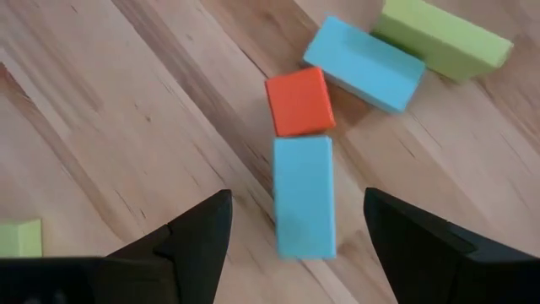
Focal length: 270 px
Question: How much jaw opening does the red cube at (x=297, y=100) require (inches)? Number only.
Answer: 1.2

Question: I'd like the distance from the camera to the light blue bar at (x=305, y=207). [inches] Number only.
Answer: 5.3

Question: Tell me the distance between the camera and the green bar at (x=443, y=34). [inches] Number only.
Answer: 5.1

